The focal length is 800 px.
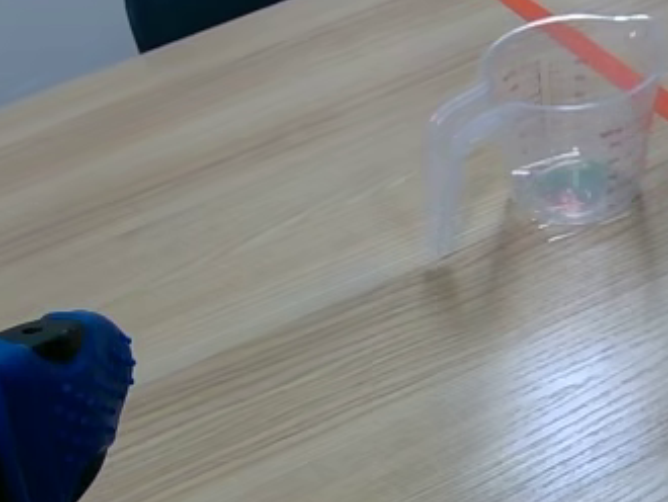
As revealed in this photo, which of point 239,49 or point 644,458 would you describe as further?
point 239,49

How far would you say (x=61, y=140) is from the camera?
63.6 cm

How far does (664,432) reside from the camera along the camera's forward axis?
0.33m

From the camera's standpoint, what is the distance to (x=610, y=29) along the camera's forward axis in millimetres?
421

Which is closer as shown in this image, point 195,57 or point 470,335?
point 470,335

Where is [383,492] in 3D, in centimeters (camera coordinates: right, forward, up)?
(2.1, 33.7, -10.5)

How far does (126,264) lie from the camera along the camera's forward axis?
500 millimetres

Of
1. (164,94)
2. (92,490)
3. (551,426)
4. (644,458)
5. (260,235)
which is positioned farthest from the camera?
(164,94)

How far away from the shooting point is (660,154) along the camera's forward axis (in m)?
0.46

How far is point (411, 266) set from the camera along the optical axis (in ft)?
1.44

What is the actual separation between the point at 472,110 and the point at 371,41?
26.8 centimetres

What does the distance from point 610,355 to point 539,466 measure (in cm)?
6.9

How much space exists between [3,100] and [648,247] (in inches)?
30.75

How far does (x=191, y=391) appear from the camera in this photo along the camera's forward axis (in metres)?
0.41

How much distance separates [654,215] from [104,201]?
0.36m

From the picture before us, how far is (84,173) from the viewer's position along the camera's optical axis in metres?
0.59

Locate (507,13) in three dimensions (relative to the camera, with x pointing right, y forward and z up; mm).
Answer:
(136, 631, 186)

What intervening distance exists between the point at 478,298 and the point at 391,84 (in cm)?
23.3

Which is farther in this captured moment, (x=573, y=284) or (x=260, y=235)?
(x=260, y=235)

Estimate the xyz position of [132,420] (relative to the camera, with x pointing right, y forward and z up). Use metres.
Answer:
(-0.101, 0.402, -0.086)

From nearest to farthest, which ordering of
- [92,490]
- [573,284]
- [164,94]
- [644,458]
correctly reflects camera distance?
[644,458] → [92,490] → [573,284] → [164,94]

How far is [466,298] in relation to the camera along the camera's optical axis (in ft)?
1.35

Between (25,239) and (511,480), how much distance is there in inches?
14.54
